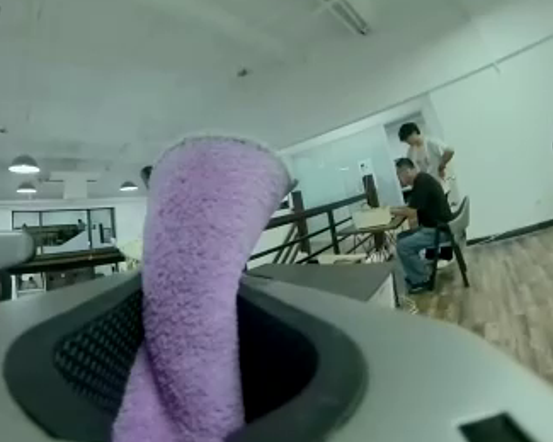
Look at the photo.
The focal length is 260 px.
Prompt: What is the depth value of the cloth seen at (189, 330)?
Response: About 8.7 cm.

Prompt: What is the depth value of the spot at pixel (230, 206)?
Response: About 9.7 cm.

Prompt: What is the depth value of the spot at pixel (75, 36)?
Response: About 176.2 cm.

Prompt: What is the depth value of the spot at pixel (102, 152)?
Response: About 460.4 cm.

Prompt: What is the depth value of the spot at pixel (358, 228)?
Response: About 270.2 cm.

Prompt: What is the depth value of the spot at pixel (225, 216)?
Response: About 9.6 cm.

